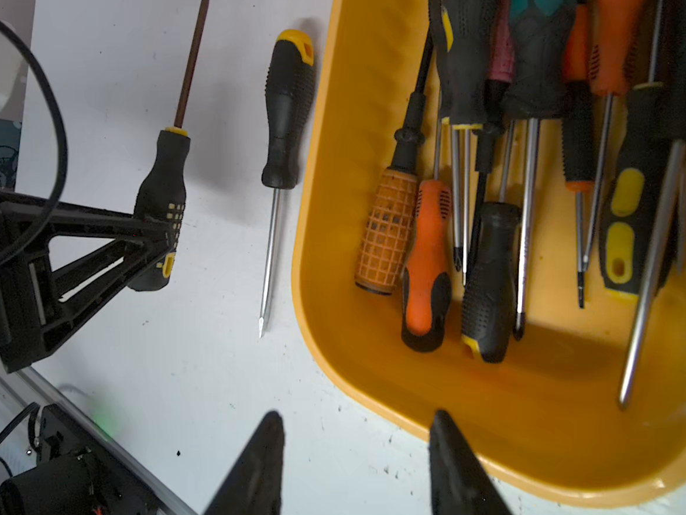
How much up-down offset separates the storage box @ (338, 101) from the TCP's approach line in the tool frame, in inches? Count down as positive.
-1.8

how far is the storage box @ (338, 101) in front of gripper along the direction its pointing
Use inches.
5.2

